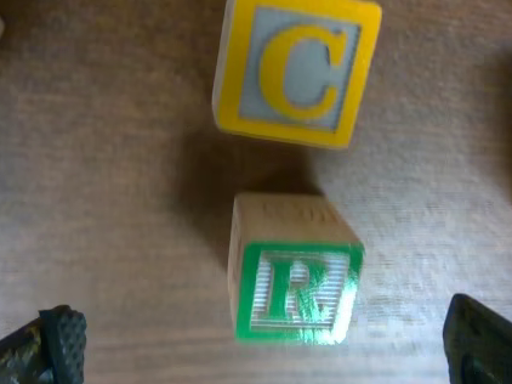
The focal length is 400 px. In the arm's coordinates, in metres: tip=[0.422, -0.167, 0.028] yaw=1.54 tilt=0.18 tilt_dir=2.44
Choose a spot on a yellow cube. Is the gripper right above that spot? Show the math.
Yellow cube: pixel (301, 29)
Spot straight below the gripper: (244, 313)
Error right in the picture ≈ 0.011 m
Error up in the picture ≈ 0.067 m
Picture right, in the arm's axes = (cos(yaw), sin(yaw)) = (cos(1.54), sin(1.54)) = (0.031, 1.000)
Picture up, in the arm's axes = (-sin(yaw), cos(yaw)) = (-1.000, 0.031)
Move = error right * picture right + error up * picture up = 0.011 * (0.031, 1.000) + 0.067 * (-1.000, 0.031) = (-0.067, 0.013) m
Target = tip + move = (0.422, -0.167) + (-0.067, 0.013) = (0.355, -0.154) m
Length of the move = sqrt((-0.067)^2 + 0.013^2) = 0.068 m
Lined up (within 0.02 m)? 0.068 >= 0.02, so no
